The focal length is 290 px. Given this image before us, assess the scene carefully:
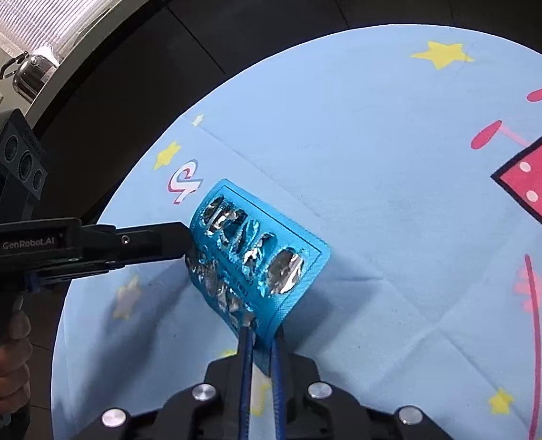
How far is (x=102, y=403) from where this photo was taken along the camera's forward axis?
161 mm

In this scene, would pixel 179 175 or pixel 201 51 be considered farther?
pixel 201 51

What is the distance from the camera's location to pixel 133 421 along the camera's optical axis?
0.197 feet

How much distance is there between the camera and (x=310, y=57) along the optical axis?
27.3 centimetres

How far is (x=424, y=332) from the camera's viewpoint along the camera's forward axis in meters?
0.097

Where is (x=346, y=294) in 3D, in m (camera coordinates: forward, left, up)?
(0.124, -0.034, -0.032)

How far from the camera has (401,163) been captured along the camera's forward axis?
147mm

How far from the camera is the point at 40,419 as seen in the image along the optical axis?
876 millimetres

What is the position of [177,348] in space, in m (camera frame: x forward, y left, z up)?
(0.156, 0.056, -0.076)

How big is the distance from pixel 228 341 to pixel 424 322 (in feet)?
0.318

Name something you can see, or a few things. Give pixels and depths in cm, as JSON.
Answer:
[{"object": "blue cartoon tablecloth", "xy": [404, 182], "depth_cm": 14.0}, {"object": "blue blister pack", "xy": [257, 258], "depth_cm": 12.4}]

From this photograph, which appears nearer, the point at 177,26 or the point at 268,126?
the point at 268,126

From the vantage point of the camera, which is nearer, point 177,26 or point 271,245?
point 271,245

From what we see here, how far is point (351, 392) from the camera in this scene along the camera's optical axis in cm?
9.8

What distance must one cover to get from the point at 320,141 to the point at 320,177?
33 millimetres

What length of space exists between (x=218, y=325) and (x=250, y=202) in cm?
6.8

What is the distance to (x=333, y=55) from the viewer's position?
254 millimetres

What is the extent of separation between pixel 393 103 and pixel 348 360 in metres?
0.161
